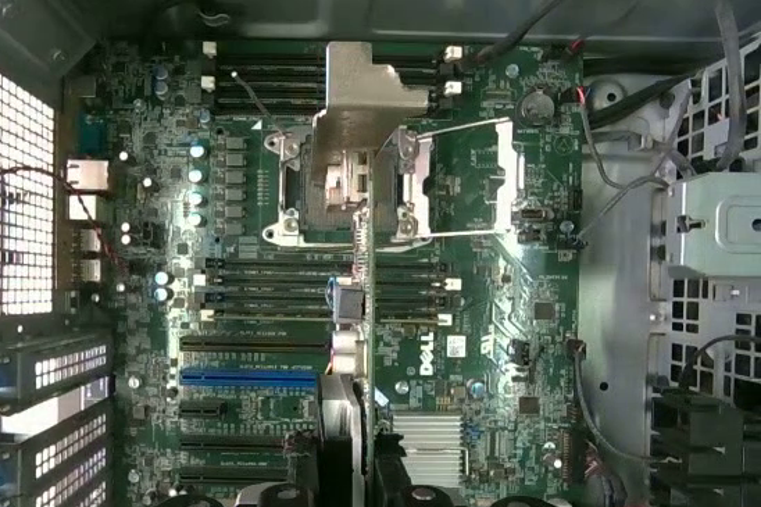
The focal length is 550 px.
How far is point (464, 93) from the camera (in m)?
0.332
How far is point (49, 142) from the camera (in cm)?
29.3
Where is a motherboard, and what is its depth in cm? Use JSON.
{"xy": [231, 292], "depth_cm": 33.2}
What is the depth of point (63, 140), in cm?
30.6
